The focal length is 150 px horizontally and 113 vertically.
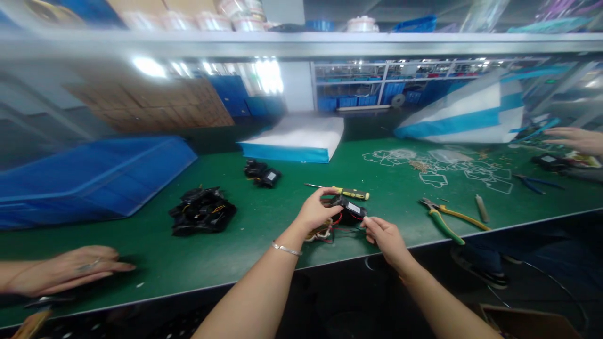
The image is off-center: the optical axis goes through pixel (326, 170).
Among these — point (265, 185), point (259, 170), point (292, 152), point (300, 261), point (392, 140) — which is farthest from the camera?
point (392, 140)

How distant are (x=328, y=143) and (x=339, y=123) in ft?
1.128

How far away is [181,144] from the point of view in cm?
60.8

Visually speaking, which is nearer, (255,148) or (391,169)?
(391,169)

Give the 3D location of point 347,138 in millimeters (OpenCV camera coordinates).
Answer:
(627, -1257, 4370)

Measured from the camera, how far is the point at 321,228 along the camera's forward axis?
1.156 feet

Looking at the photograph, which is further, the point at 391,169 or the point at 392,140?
the point at 392,140

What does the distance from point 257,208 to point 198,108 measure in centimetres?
229.4

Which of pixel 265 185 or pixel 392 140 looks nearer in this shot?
pixel 265 185

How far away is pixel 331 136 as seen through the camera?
65.2cm

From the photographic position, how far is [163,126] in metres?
1.851

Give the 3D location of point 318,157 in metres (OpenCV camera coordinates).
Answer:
(-0.032, -0.072, 0.602)

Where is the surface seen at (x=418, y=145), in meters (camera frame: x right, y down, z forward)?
(0.462, -0.171, 0.753)

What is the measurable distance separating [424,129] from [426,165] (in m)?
0.290

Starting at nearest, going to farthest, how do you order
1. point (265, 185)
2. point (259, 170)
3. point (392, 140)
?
point (265, 185)
point (259, 170)
point (392, 140)

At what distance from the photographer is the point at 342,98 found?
3.863 m

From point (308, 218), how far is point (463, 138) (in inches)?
31.98

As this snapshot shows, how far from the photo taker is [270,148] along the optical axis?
24.42 inches

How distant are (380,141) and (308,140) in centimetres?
42.5

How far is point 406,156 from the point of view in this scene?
66.4cm

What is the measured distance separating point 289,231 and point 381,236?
17.3 cm

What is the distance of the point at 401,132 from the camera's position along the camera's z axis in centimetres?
81.5

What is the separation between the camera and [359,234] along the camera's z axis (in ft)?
1.160
